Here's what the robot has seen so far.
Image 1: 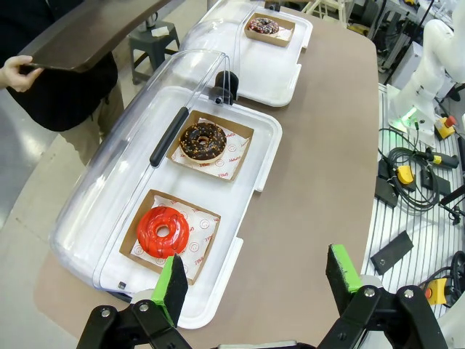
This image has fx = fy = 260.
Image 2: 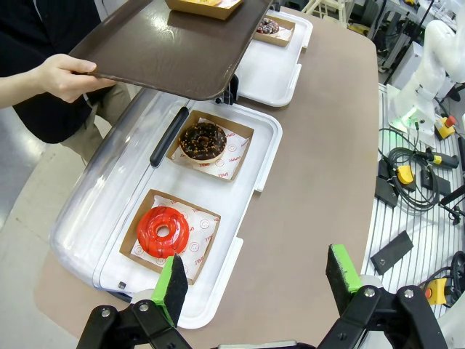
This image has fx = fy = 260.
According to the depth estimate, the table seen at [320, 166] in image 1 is 60.8 centimetres from the camera.
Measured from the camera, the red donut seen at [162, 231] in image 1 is 44.4 centimetres away.
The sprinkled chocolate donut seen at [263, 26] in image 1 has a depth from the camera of 71.7 centimetres.
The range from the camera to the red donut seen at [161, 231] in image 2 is 44.4 centimetres.
